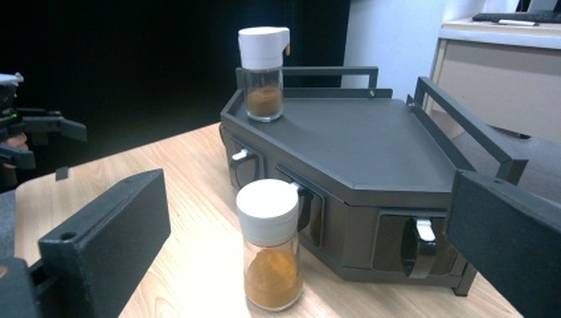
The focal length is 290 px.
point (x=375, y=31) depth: 69 in
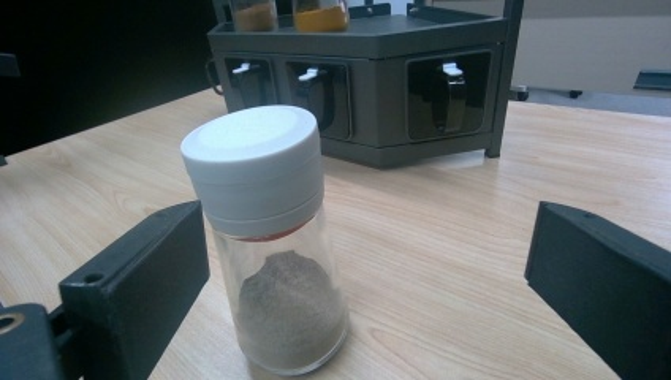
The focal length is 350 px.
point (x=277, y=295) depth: 7 in
